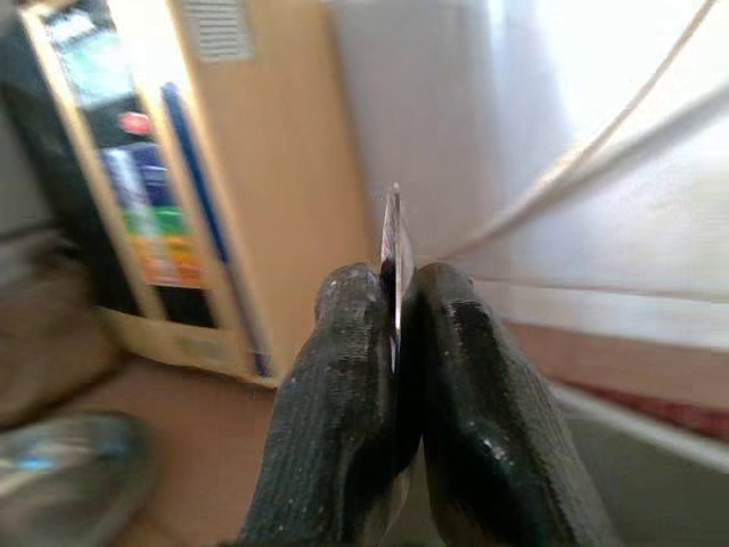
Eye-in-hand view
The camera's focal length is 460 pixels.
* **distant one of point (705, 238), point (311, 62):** Point (311, 62).
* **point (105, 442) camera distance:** 30.4 centimetres.
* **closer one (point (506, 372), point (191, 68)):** Point (506, 372).
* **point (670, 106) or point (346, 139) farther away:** Point (346, 139).
